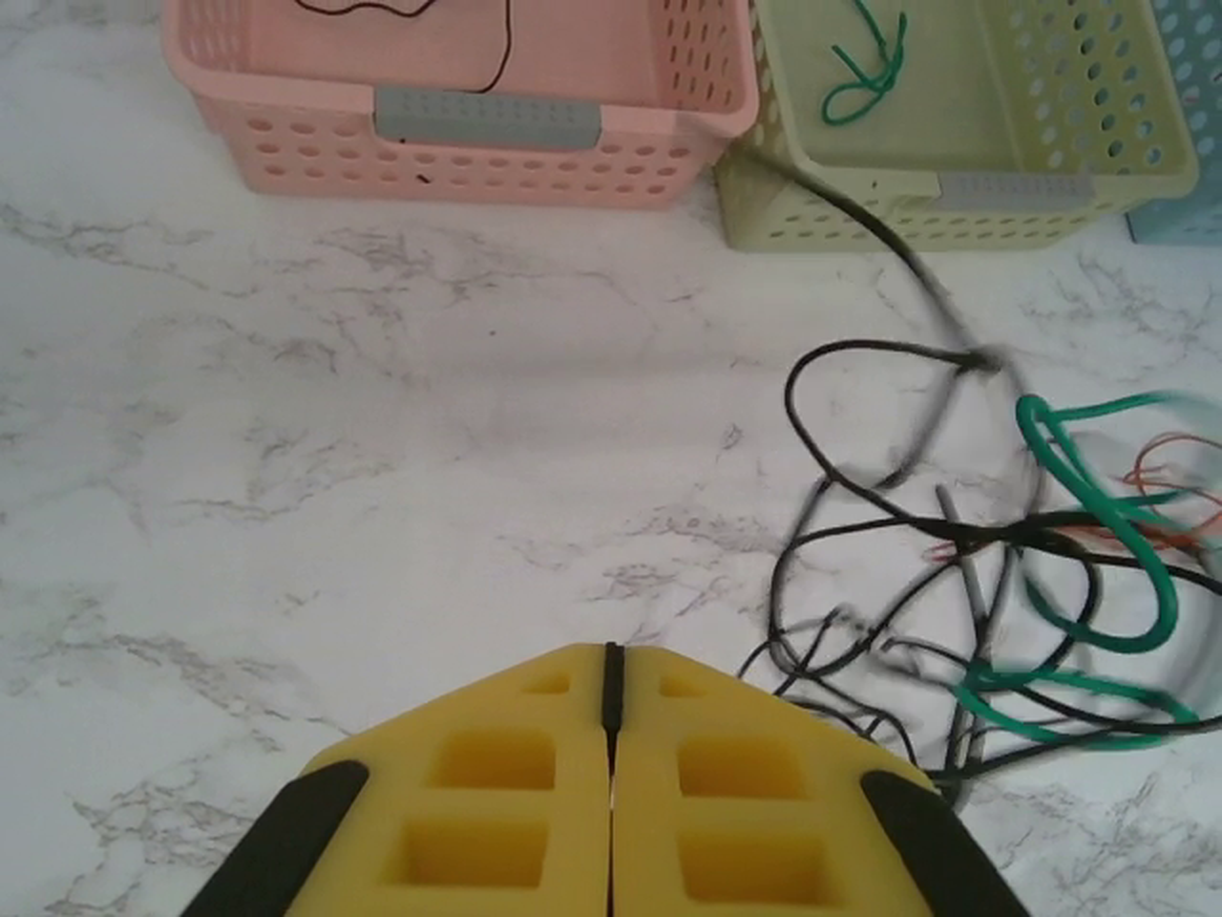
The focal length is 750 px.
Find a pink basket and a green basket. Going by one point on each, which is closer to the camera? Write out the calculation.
Pink basket: at (604, 46), depth: about 37.2 cm
Green basket: at (1028, 123), depth: about 41.3 cm
Comparison: 37.2 < 41.3
Closer to the camera: pink basket
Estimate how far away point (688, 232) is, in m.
0.364
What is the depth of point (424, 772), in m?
0.066
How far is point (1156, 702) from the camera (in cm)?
36.7
